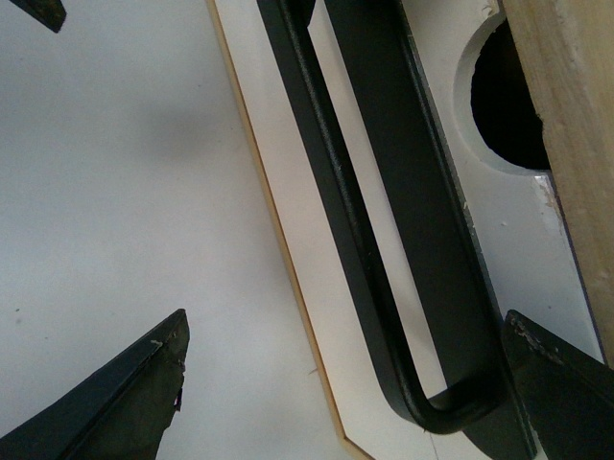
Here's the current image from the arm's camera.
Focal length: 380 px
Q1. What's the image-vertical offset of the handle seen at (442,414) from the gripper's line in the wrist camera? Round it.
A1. 1 inch down

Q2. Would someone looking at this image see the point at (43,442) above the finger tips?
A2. no

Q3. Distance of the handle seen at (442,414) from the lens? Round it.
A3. approx. 4 inches

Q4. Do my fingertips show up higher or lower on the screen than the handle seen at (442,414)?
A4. higher

